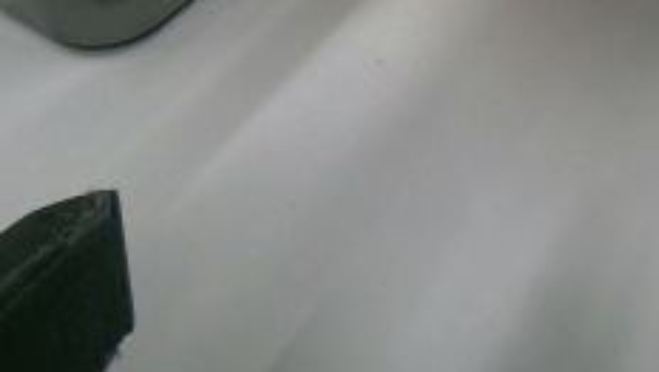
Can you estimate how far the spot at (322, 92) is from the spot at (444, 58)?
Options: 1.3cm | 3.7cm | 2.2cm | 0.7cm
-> 3.7cm
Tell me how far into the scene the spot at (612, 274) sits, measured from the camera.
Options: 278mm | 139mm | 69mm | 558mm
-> 139mm
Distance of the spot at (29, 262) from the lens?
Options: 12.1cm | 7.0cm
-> 7.0cm
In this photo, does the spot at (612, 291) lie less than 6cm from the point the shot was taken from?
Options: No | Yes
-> No
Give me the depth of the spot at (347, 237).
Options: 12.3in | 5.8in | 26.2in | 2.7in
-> 5.8in
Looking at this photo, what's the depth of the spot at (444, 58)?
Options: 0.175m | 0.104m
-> 0.175m
